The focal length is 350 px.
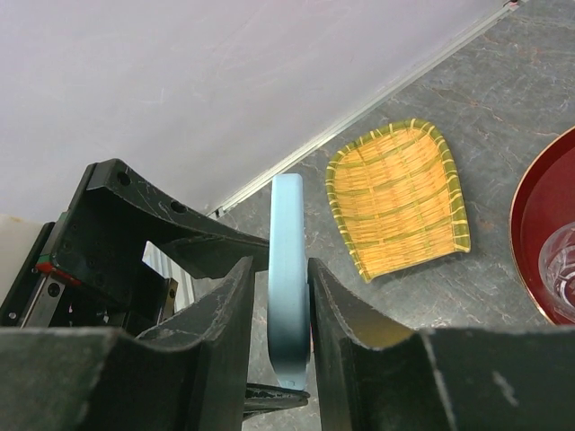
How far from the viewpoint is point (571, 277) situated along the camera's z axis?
0.324 metres

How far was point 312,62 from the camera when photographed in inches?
21.84

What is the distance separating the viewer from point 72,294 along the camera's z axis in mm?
166

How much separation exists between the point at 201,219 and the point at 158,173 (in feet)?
1.576

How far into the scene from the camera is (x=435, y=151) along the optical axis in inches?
17.83

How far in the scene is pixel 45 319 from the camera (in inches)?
5.72

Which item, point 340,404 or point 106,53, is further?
point 106,53

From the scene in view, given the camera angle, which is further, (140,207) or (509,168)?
(509,168)

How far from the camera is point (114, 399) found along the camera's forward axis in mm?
34

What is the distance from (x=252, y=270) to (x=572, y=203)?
39.9 cm

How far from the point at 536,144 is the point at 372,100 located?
0.256 meters

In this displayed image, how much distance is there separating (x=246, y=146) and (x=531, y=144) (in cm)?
43.6

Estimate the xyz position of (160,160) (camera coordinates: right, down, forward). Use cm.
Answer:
(-22.1, -9.8, 61.7)

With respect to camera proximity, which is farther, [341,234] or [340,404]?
[341,234]

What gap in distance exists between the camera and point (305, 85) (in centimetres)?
58.4

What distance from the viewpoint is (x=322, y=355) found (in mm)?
90

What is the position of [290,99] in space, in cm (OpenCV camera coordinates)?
(0.8, -19.9, 59.6)

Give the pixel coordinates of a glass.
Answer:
(561, 260)
